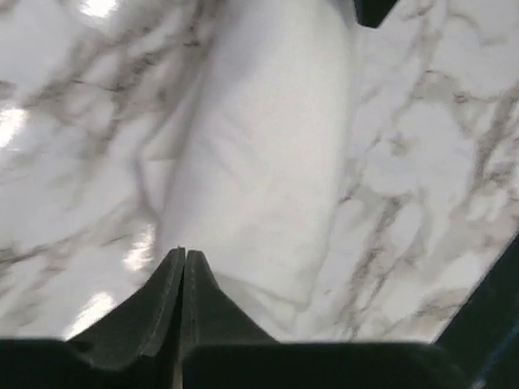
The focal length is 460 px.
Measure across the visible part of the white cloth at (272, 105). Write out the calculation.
Real size ≈ 9.0 cm
Opposite edges: (191, 88), (348, 121)
Apparent size = sqrt((348 - 191)^2 + (121 - 88)^2) = 160 px
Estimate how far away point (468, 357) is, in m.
0.378
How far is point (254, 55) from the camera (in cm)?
22.0
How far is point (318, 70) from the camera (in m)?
0.227
